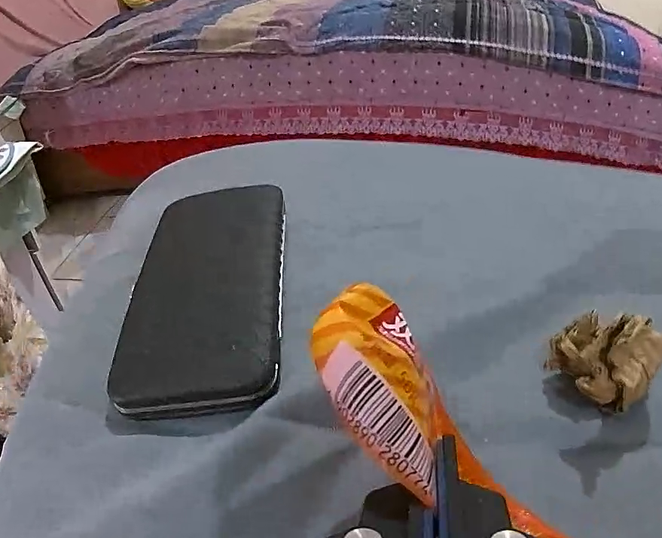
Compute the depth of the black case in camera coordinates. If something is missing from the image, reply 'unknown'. 21.7 cm
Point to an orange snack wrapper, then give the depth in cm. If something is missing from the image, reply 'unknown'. column 378, row 385, 9.4 cm
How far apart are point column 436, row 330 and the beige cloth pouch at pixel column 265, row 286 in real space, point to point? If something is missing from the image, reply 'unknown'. unknown
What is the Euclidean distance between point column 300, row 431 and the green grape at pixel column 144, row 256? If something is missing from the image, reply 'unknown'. unknown
